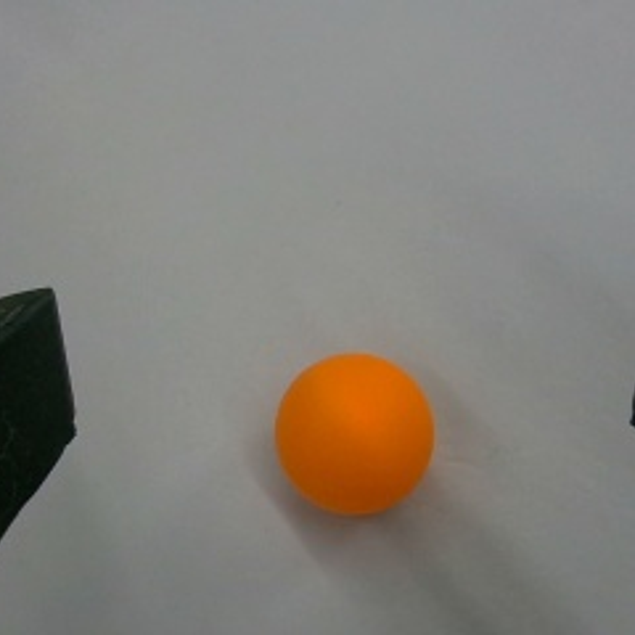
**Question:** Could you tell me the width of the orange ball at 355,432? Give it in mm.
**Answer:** The orange ball at 355,432: about 38mm.

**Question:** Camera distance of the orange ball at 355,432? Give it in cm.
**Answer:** Depth: 13.2cm.

